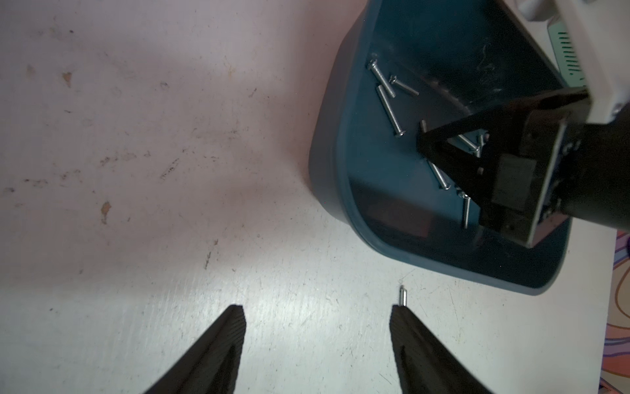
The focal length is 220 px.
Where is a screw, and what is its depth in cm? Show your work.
Pixel: (399, 130)
Opposite edges: (377, 86), (401, 135)
Span in the image = sqrt((401 - 377)^2 + (135 - 86)^2) = 55 px
Physical span: about 4.3 cm
Distance from the camera = focal length * physical span / span in the image = 220 * 4.3 / 55 = 17.2 cm
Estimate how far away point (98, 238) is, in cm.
11.4
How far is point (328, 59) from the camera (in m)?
0.163
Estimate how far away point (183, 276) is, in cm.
13.0
